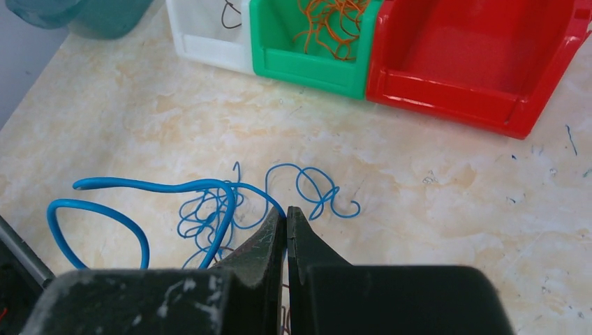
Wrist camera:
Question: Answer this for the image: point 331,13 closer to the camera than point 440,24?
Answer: no

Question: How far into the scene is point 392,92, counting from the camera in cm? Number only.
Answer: 24.1

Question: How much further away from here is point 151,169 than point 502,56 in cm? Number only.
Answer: 10.1

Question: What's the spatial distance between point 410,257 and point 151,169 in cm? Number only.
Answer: 29.5

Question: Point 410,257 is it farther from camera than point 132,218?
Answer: no

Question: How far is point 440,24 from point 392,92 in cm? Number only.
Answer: 10.8

